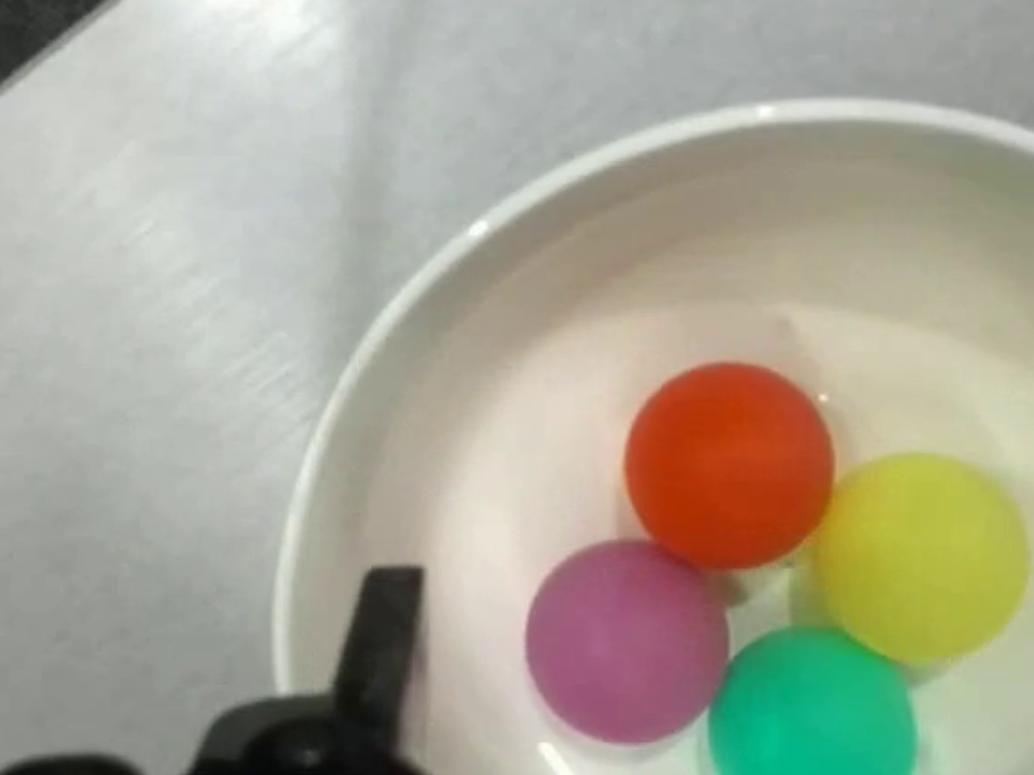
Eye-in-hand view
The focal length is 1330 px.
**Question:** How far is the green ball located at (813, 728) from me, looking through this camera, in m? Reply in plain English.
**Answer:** In this image, the depth of the green ball located at (813, 728) is roughly 0.237 m.

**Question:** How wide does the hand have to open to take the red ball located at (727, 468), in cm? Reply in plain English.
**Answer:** To grasp the red ball located at (727, 468), the gripper must open about 3.9 cm.

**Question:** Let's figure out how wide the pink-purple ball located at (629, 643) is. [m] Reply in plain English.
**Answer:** To fit around the pink-purple ball located at (629, 643), the fingers should spread 0.038 m.

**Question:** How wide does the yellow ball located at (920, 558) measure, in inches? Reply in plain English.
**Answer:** The real width of the yellow ball located at (920, 558) is roughly 1.5 in.

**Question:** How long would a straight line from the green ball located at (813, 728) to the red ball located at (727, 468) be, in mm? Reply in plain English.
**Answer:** The distance separating the green ball located at (813, 728) and the red ball located at (727, 468) is roughly 49 mm.

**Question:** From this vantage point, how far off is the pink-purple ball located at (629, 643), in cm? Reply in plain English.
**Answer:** In this image, the depth of the pink-purple ball located at (629, 643) is roughly 24.4 cm.

